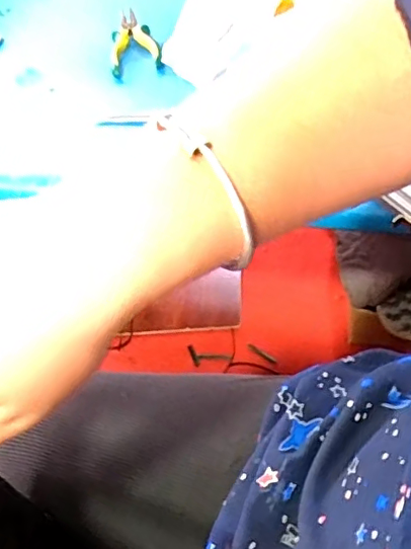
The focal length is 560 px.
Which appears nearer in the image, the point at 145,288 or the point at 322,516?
the point at 145,288

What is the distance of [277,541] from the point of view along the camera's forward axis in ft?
1.175

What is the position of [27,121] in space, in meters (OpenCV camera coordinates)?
(-0.230, -0.198, 0.746)

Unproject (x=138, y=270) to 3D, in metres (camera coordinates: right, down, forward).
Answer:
(-0.023, -0.001, 0.198)

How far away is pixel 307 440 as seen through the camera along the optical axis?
37.6 centimetres

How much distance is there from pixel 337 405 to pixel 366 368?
62 millimetres

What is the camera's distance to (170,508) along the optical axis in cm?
38.9

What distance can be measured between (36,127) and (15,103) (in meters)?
0.064

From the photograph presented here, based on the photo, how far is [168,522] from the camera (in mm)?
389

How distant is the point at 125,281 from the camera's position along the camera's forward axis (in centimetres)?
19.7

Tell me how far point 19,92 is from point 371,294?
0.614 meters

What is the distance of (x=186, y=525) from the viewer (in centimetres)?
38.8

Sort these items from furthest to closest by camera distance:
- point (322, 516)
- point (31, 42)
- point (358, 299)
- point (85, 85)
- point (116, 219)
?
point (358, 299), point (31, 42), point (85, 85), point (322, 516), point (116, 219)

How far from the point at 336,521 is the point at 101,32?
2.378 feet

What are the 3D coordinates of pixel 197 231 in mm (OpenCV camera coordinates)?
(-3, -15, 201)

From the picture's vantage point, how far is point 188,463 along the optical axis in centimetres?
38.9

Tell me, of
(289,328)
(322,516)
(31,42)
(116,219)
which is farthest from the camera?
(289,328)

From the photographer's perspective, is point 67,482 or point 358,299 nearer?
point 67,482

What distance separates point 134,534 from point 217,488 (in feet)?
0.229

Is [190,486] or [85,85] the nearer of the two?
[190,486]

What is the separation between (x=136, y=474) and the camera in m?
0.391

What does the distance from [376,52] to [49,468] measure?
34.0 cm

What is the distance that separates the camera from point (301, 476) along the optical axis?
0.367 metres
